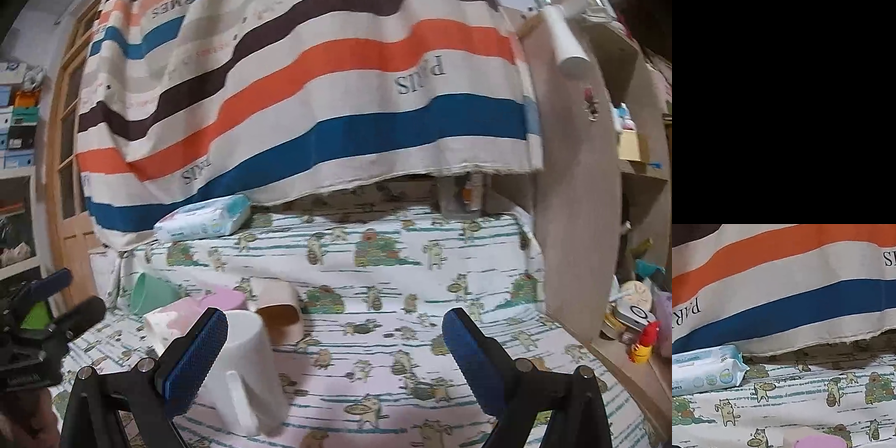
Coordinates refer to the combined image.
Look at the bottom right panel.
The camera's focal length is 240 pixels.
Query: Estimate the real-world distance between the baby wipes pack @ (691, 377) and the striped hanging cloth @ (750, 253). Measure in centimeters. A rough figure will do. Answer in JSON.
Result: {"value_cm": 26}
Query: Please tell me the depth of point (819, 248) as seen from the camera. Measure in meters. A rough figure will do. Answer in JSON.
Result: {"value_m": 0.44}
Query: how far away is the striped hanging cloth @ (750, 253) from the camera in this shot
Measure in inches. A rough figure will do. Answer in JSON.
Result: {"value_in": 18}
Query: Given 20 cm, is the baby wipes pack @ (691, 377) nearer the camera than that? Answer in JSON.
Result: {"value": false}
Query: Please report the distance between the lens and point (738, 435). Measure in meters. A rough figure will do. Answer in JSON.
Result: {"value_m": 0.40}
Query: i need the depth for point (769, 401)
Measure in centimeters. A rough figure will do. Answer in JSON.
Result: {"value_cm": 41}
